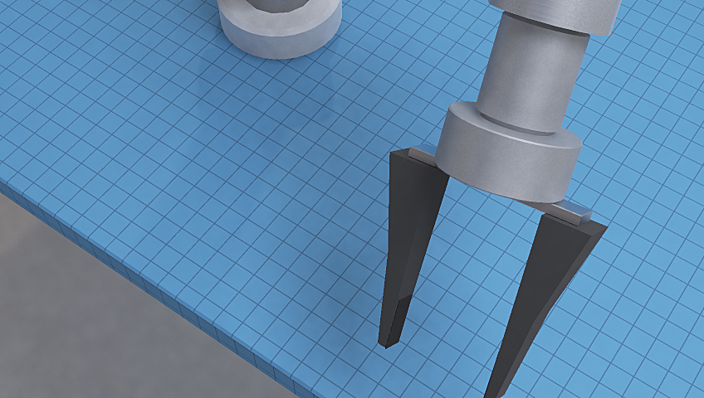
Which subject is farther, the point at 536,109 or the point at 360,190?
the point at 360,190

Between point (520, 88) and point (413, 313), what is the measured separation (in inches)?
9.81

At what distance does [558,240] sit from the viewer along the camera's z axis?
0.46 meters

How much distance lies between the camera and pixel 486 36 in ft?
2.64

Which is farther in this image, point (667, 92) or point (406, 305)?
point (667, 92)

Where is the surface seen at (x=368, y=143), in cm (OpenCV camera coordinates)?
(1.3, -4.3, 74.3)

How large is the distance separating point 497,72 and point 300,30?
0.33 metres

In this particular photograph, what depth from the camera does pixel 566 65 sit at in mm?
451

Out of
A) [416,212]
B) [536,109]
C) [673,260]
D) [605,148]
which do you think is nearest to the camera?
[536,109]

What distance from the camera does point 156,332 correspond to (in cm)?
167.4

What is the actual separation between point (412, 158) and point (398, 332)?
0.338 feet

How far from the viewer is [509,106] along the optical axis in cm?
45.7

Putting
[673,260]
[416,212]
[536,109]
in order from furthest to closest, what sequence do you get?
[673,260] > [416,212] > [536,109]

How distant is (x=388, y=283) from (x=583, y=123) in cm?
29.9

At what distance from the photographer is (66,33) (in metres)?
0.81

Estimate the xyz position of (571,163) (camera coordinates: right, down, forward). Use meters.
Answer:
(0.107, -0.017, 0.465)

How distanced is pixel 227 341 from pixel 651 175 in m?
0.34

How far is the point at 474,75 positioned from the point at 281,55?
0.16 meters

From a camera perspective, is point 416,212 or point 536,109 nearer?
point 536,109

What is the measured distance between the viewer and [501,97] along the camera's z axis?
45.9 centimetres

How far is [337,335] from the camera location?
2.142 feet

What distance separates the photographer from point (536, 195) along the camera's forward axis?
459 mm

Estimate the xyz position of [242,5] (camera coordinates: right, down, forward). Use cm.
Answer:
(-8.9, -15.8, 77.8)
